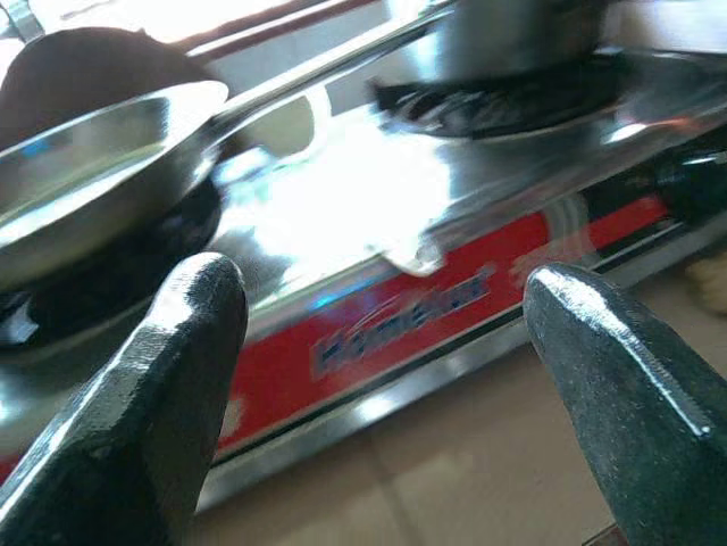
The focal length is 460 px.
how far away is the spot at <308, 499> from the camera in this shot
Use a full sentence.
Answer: The camera sees the spot at <308, 499> at a depth of 269 mm.
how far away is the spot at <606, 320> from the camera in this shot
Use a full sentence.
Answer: The camera sees the spot at <606, 320> at a depth of 73 mm.
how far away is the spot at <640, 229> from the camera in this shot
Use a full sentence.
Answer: The camera sees the spot at <640, 229> at a depth of 302 mm.
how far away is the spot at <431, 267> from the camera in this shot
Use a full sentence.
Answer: The camera sees the spot at <431, 267> at a depth of 251 mm.
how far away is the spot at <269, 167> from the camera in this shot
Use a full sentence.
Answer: The camera sees the spot at <269, 167> at a depth of 462 mm.
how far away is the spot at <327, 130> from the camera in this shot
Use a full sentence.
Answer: The camera sees the spot at <327, 130> at a depth of 500 mm.
